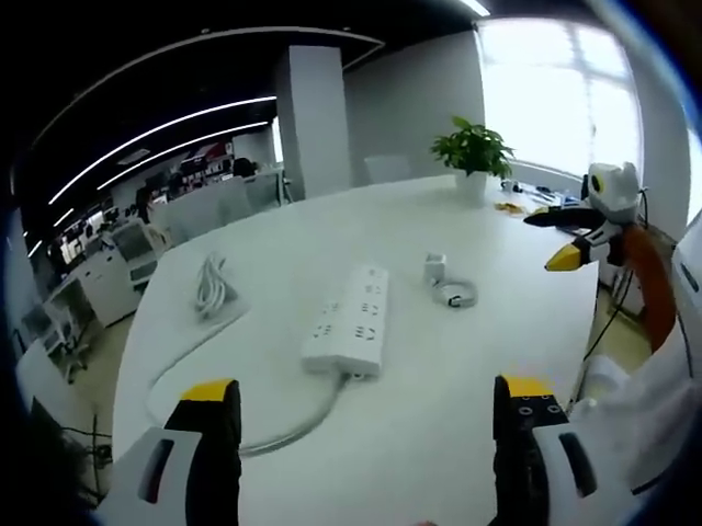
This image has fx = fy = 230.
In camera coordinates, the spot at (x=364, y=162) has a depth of 1.435 m.
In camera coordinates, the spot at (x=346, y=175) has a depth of 2.925 m.
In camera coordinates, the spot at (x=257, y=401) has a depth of 0.221 m.
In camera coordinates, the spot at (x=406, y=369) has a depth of 0.250 m.
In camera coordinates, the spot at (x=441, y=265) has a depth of 0.382 m.
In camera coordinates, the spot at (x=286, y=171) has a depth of 2.879 m.
